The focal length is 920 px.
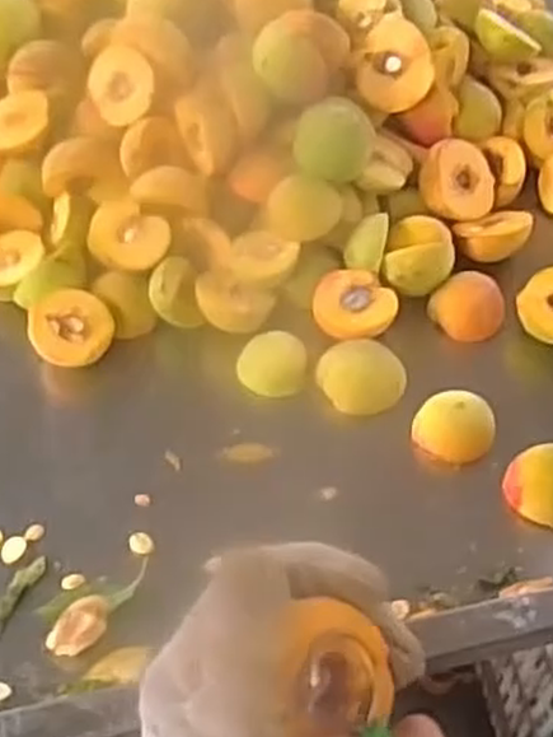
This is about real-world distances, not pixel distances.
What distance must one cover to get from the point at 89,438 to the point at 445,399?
0.830 feet

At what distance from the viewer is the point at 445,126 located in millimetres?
832

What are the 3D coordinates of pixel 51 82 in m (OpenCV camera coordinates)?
(-0.186, -0.235, 0.818)

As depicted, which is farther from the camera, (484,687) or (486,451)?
(484,687)

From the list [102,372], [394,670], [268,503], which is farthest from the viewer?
[102,372]

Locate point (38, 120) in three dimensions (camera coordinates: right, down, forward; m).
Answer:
(-0.192, -0.199, 0.797)

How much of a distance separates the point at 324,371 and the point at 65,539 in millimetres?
220

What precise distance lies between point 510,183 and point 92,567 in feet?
1.643

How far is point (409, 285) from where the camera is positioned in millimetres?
735

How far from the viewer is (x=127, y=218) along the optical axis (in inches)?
28.97

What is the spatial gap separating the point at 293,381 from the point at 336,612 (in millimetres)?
379

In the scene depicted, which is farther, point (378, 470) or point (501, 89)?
point (501, 89)

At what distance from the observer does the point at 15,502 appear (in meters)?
0.620

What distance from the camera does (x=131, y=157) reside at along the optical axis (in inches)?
30.23

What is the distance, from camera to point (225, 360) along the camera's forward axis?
0.724 m

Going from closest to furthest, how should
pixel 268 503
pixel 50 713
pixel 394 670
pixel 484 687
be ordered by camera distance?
pixel 394 670, pixel 50 713, pixel 268 503, pixel 484 687

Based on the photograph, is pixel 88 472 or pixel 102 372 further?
pixel 102 372

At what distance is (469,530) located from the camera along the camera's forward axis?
59.6 centimetres

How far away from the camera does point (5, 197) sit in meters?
0.792

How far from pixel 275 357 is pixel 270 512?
5.16 inches

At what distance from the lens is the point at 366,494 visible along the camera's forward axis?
2.034 feet

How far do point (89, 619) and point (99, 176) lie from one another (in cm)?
39.2

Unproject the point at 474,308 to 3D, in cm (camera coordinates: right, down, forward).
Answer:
(15.7, -4.6, 72.8)
